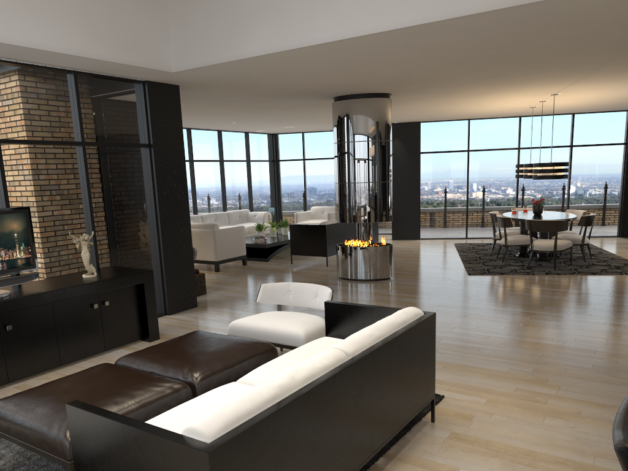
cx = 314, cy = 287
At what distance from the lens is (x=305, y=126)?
1252 centimetres

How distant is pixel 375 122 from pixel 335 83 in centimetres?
123

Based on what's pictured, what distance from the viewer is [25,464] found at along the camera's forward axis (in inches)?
126

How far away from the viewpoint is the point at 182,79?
6117 mm

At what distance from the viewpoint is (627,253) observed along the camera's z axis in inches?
391

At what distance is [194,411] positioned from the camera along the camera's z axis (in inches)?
104

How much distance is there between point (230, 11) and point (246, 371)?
11.6 feet

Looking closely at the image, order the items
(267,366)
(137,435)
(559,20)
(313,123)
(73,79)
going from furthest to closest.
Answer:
(313,123)
(73,79)
(559,20)
(267,366)
(137,435)

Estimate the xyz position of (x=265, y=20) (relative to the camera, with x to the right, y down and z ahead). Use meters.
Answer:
(-0.44, -2.44, 4.95)

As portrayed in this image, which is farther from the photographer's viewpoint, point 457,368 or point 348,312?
point 457,368

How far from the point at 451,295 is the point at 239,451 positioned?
18.6 ft

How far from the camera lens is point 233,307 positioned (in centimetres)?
694

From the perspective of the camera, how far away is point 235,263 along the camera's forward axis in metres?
10.5

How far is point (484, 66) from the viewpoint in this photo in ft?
19.8

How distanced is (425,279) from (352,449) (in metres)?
5.87

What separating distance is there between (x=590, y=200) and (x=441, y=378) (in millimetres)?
9770

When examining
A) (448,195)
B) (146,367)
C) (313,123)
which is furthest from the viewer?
(448,195)

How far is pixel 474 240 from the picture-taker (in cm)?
1250

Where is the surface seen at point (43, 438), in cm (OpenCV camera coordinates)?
(-135, 75, 271)

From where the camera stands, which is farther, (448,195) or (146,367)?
(448,195)

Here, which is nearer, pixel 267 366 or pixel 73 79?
pixel 267 366

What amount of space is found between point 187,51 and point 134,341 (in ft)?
9.87

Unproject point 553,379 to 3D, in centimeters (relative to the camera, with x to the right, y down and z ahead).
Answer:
(187, 72, 422)
